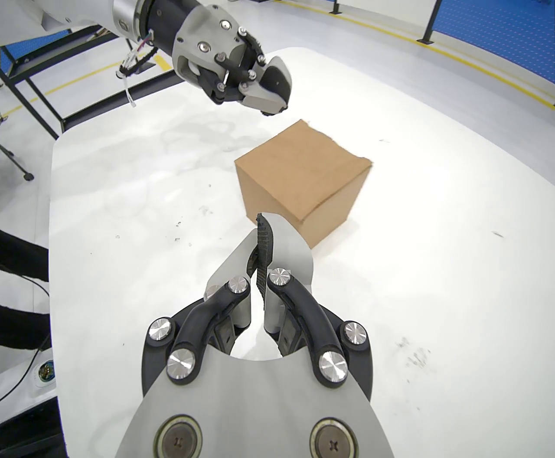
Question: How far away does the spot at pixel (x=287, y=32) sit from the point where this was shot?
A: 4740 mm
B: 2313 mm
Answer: B

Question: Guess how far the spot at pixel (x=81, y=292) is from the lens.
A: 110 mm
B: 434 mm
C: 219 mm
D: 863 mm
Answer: C

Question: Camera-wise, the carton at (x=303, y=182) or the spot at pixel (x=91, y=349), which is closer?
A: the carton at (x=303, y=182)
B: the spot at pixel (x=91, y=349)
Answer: A

